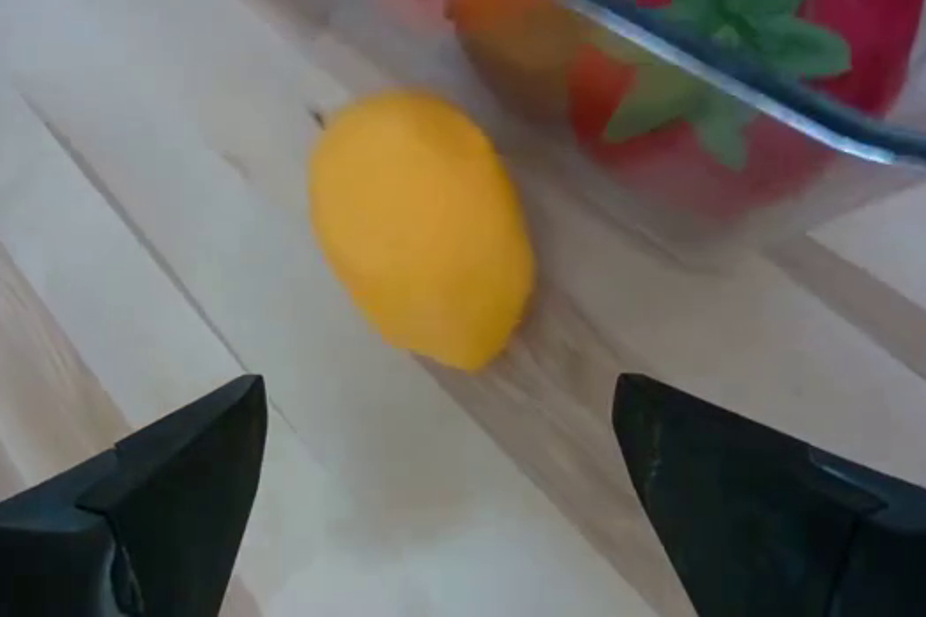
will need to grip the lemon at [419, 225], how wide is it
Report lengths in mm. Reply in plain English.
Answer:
Width-wise, the lemon at [419, 225] comes in at 49 mm.
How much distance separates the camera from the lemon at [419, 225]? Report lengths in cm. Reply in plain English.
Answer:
In this image, the depth of the lemon at [419, 225] is roughly 13.4 cm.
